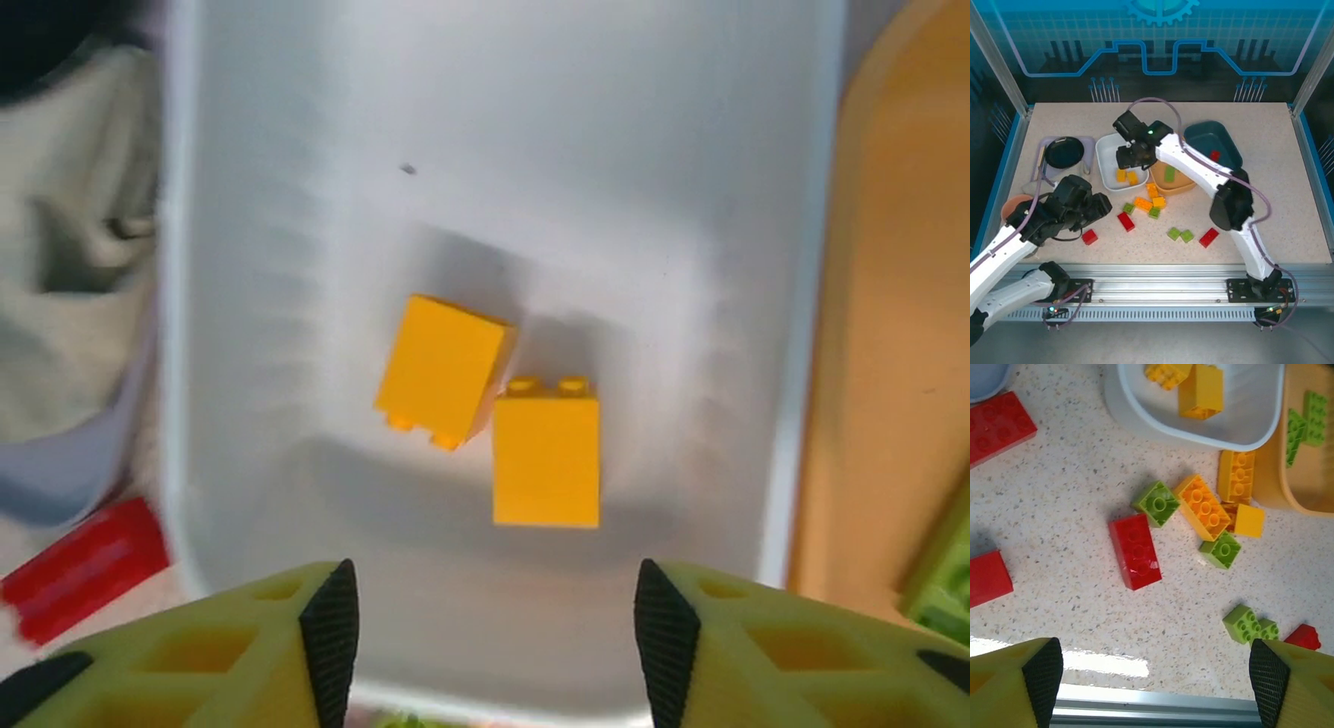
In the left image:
Prompt: With respect to the gripper, is the long red brick near (84,570) located on the left or on the right?
A: right
B: left
Response: B

Prompt: how far forward along the approach axis is the long red brick near (84,570) relative to the finger tips
A: 0.10 m
B: 0.16 m
C: 0.26 m
Response: A

